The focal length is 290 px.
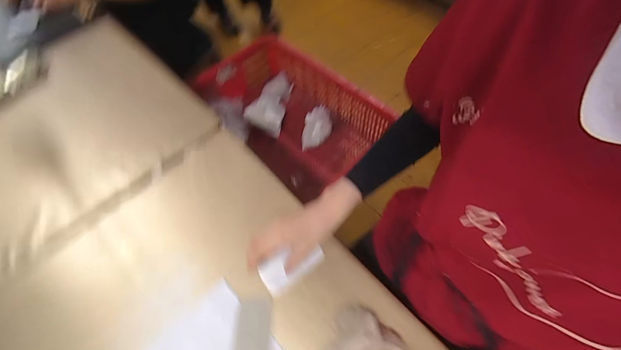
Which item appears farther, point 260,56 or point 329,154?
point 260,56

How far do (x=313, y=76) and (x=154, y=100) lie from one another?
54.4 centimetres

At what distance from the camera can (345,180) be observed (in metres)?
0.439

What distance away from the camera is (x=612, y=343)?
20.1cm

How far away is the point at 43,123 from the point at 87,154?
0.130 m

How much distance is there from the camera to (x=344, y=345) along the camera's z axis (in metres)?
0.381

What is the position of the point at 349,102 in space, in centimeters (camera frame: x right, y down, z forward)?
(12.3, -22.7, 92.5)

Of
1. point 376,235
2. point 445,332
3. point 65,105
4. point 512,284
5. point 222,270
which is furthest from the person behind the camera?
point 65,105

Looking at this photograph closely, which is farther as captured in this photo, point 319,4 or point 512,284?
point 319,4

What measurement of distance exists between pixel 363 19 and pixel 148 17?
43.36 inches

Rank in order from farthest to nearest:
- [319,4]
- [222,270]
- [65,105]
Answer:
[319,4] → [65,105] → [222,270]

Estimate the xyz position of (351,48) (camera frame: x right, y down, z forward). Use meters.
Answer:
(0.241, -0.743, 1.726)

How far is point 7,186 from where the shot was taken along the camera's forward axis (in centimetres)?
54.5

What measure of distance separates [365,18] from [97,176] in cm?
159.3

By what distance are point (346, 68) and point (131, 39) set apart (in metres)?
1.262

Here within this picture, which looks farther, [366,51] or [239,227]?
[366,51]

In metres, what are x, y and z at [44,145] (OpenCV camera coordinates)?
(-0.527, -0.059, 0.581)

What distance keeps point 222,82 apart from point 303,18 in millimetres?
991

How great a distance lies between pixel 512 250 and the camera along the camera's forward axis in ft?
0.780

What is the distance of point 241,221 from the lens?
510 millimetres

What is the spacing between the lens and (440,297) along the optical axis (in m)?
0.423

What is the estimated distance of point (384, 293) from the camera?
44.2 cm

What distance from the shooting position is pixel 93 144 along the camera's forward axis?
581 mm
